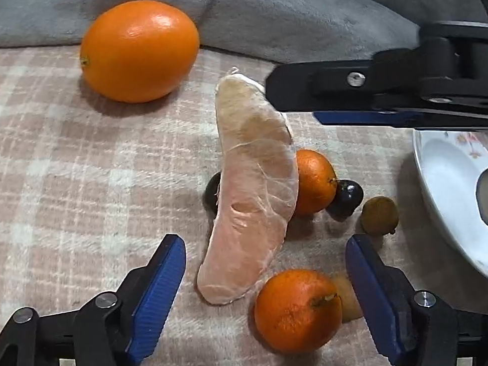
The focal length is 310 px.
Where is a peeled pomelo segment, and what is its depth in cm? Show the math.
Position in the image: (257, 198)
Opposite edges: (241, 296), (262, 87)
Apparent size = sqrt((262 - 241)^2 + (296 - 87)^2) = 210 px
True size ≈ 10.0 cm
Depth = focal length * true size / apparent size = 310 * 10.0 / 210 = 14.8 cm
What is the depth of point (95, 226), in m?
0.131
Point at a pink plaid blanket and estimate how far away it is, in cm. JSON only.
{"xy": [41, 189], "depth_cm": 12.7}
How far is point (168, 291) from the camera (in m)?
0.095
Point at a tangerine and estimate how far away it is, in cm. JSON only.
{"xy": [138, 52], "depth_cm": 14.7}
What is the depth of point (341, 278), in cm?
15.3
